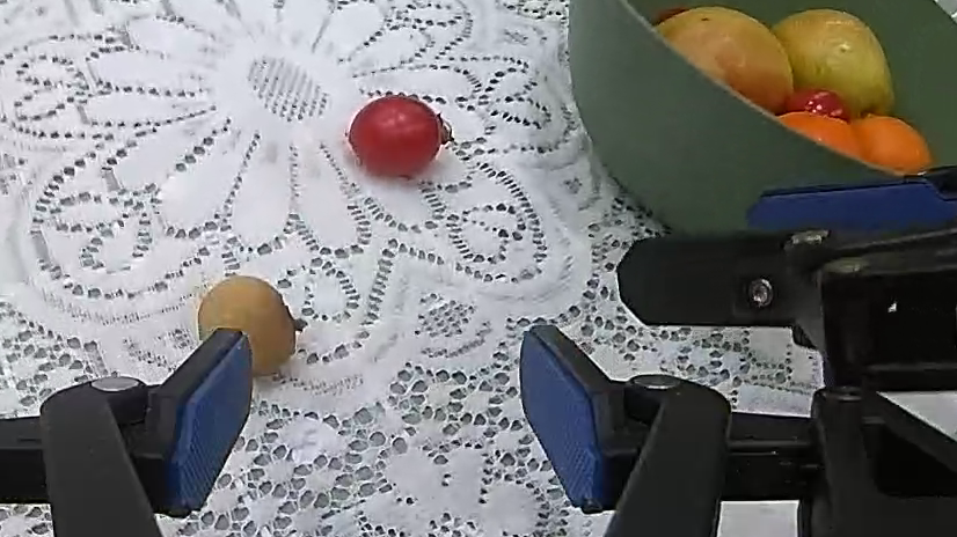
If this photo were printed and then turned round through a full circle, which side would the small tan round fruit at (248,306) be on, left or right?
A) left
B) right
A
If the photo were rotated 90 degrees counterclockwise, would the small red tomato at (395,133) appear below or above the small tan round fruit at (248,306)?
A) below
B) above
B
